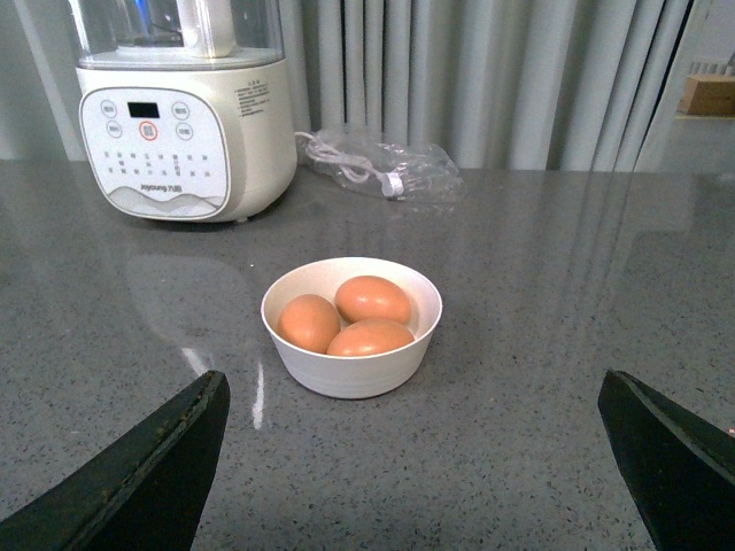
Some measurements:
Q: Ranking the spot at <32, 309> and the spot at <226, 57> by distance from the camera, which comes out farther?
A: The spot at <226, 57>
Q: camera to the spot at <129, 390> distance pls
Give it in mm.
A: 297 mm
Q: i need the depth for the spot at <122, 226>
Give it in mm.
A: 518 mm
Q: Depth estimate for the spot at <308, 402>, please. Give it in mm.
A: 289 mm
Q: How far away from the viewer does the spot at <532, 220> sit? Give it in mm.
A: 537 mm
